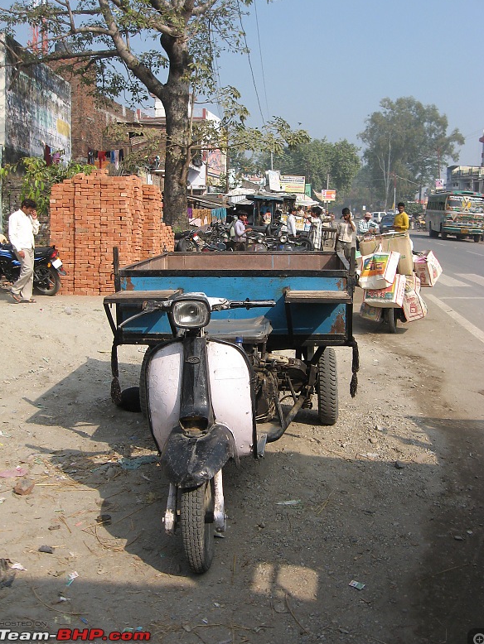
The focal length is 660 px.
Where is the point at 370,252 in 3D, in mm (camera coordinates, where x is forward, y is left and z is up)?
(10804, -2119, 1152)

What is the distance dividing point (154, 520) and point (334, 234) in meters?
22.8

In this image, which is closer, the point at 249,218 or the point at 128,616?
the point at 128,616

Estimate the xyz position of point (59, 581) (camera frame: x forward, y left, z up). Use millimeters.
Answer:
(3269, 907, -1289)

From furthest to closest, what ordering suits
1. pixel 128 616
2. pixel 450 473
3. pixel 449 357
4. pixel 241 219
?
pixel 241 219
pixel 449 357
pixel 450 473
pixel 128 616

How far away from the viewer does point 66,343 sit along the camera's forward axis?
820 cm

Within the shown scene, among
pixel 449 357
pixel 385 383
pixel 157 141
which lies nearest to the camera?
pixel 385 383

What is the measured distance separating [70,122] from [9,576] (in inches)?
784

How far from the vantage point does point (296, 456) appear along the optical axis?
5048 mm

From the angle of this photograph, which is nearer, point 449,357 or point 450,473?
point 450,473

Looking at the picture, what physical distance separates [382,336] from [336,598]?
698 cm

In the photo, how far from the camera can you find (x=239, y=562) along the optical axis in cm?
353

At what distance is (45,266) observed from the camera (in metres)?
11.7

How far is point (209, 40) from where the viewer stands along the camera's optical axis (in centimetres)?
1809

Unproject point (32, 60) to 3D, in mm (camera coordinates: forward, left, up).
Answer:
(16231, 5166, 6476)

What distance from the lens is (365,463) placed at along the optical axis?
16.1 feet

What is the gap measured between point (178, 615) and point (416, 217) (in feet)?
204

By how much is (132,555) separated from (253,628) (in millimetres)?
897

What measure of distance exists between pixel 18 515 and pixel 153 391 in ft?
3.93

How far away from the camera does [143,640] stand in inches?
112

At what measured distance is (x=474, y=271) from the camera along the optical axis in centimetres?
1903

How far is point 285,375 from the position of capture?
5.13 m

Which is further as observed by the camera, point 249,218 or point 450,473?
point 249,218
